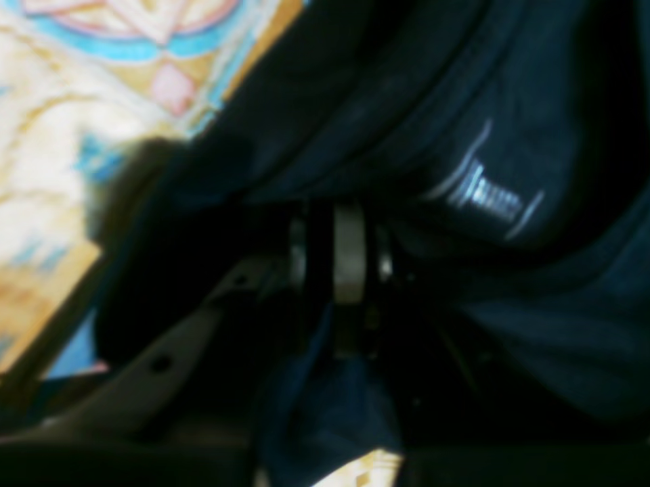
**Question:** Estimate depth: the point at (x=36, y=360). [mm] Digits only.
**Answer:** 112

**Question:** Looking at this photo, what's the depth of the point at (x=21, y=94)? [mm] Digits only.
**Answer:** 99

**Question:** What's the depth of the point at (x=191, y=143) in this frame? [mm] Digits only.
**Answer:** 114

